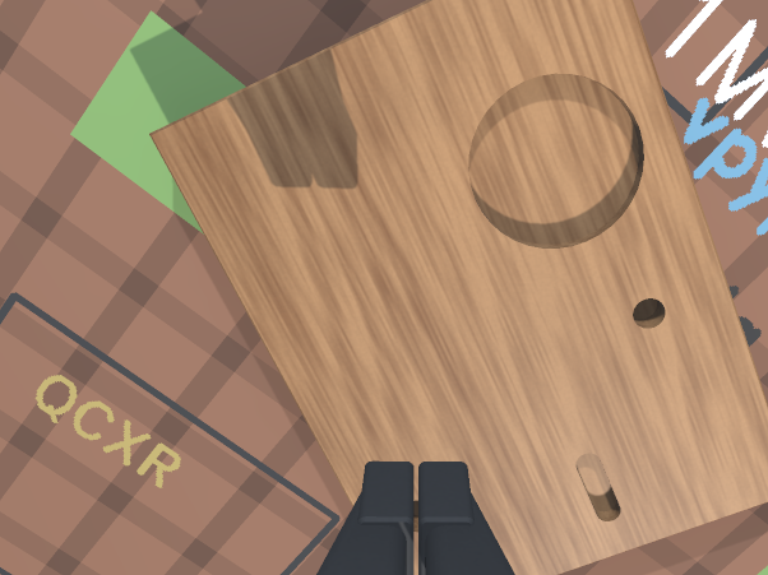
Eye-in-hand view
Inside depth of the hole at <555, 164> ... 0.4 cm
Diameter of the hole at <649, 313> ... 0.7 cm
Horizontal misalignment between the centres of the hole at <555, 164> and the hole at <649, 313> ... 3.8 cm
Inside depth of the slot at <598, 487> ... 0.4 cm
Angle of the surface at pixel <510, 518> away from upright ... 90 degrees
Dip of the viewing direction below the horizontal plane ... 72 degrees
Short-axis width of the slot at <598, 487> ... 0.6 cm
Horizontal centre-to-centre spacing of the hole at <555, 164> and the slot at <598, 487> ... 7.4 cm
